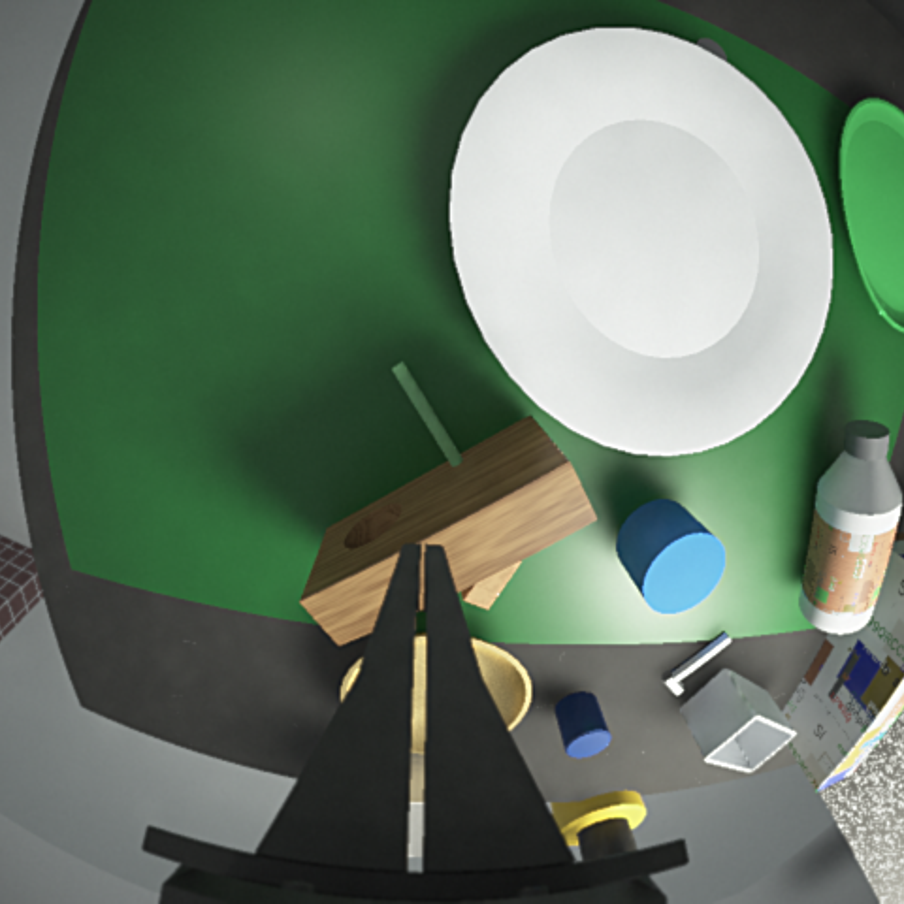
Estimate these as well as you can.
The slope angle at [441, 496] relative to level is 90°.
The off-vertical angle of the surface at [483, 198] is 69°.
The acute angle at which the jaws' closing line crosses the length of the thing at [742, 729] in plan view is 33°.
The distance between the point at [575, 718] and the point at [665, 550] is 14.0 centimeters.
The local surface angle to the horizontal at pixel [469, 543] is 0°.
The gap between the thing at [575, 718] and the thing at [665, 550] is 9.8 centimeters.
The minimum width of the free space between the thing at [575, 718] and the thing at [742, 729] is 8.4 centimeters.
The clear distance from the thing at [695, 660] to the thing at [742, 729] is 3.0 centimeters.
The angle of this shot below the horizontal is 70°.
